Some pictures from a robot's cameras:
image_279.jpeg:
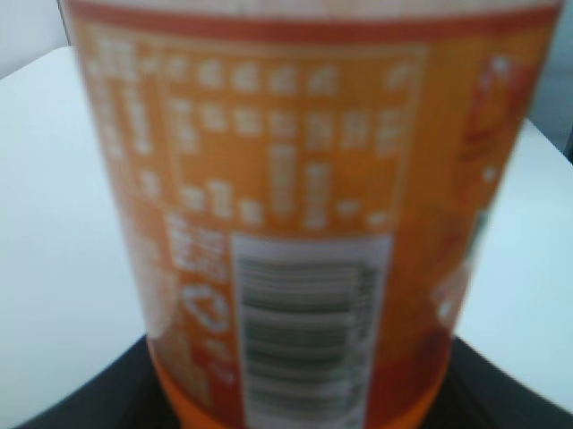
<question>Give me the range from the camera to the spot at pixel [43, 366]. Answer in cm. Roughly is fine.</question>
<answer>Approx. 19 centimetres.</answer>
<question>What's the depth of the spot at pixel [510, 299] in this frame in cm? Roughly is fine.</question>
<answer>Approx. 22 centimetres.</answer>
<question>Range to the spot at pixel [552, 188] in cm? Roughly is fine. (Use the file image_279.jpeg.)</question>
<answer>Approx. 30 centimetres.</answer>
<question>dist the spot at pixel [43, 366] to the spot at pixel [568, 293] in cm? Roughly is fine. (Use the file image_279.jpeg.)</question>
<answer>Approx. 25 centimetres.</answer>
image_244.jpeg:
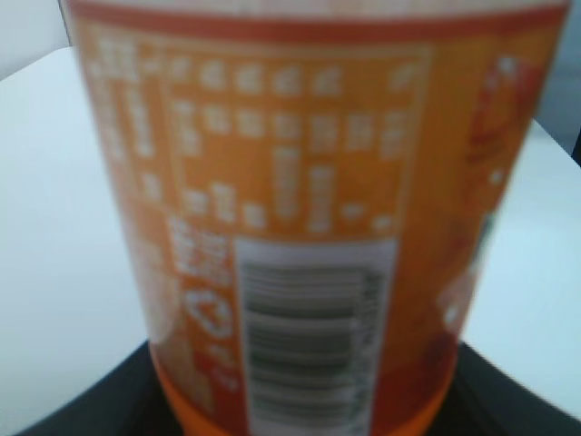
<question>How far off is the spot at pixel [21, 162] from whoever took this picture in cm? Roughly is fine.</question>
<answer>Approx. 34 centimetres.</answer>
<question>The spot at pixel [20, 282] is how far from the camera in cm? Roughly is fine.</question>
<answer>Approx. 24 centimetres.</answer>
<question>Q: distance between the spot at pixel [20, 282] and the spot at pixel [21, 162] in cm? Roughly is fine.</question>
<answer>Approx. 14 centimetres.</answer>
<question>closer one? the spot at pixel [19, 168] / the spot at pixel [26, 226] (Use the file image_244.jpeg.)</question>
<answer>The spot at pixel [26, 226].</answer>
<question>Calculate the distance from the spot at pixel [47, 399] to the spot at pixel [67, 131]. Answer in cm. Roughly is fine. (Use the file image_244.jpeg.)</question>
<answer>Approx. 26 centimetres.</answer>
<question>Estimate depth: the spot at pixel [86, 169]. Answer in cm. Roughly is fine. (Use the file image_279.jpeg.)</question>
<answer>Approx. 33 centimetres.</answer>
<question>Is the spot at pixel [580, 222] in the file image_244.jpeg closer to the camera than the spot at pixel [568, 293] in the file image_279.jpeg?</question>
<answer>No.</answer>
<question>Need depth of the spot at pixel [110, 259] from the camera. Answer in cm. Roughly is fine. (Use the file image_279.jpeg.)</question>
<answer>Approx. 25 centimetres.</answer>
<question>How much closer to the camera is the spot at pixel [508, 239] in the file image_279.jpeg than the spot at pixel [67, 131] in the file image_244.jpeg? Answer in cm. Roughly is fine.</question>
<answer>12 centimetres.</answer>
